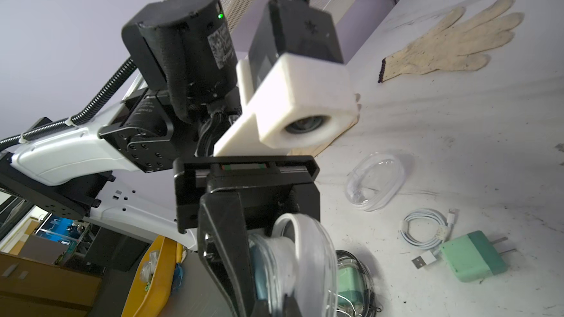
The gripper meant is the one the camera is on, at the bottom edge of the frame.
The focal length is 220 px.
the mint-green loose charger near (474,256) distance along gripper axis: 124 mm.
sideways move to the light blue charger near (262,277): Left: 7 mm.
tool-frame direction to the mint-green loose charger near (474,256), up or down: Down.
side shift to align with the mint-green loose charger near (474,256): Right: 223 mm.
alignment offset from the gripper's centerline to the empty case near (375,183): Right: 181 mm; down: 82 mm.
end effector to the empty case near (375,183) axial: 291 mm.
